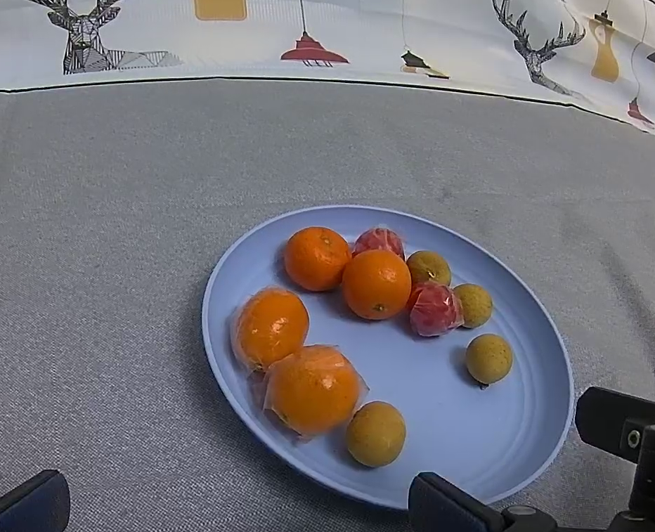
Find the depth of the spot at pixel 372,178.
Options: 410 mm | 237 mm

410 mm

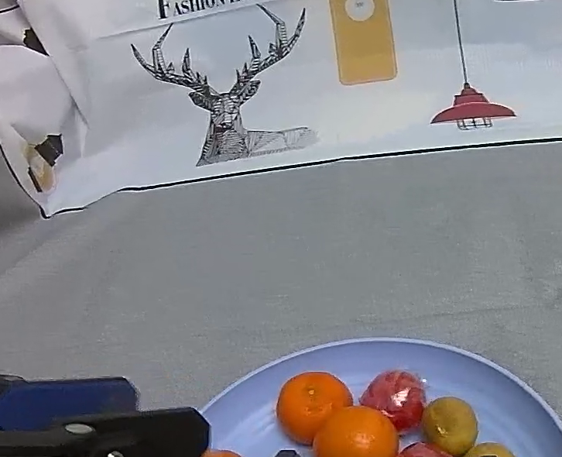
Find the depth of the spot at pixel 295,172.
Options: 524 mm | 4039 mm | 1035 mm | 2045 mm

524 mm

